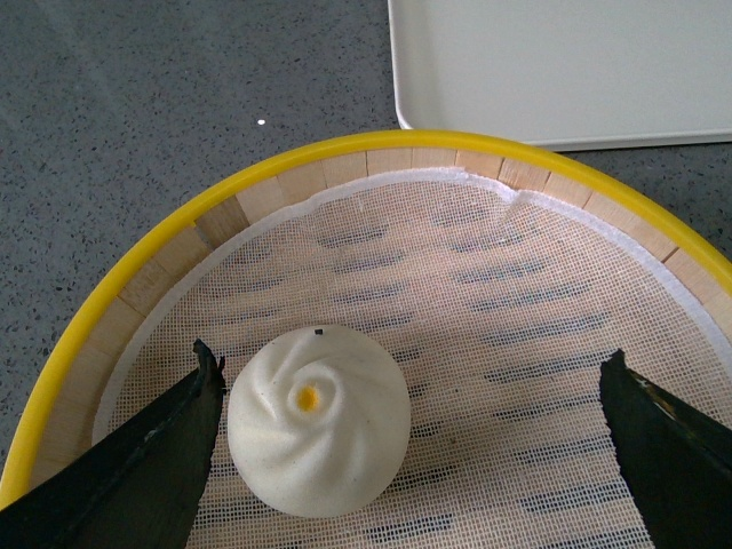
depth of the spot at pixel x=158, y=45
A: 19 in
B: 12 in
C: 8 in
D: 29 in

B

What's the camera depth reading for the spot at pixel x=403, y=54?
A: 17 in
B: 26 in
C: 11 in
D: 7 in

C

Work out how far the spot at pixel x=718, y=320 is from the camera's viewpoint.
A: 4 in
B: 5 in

B

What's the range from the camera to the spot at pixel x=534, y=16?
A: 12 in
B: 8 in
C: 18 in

A

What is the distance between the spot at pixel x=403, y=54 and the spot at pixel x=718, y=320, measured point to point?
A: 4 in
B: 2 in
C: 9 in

C

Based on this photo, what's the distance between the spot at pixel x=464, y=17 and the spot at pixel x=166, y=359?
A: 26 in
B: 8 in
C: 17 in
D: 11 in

D

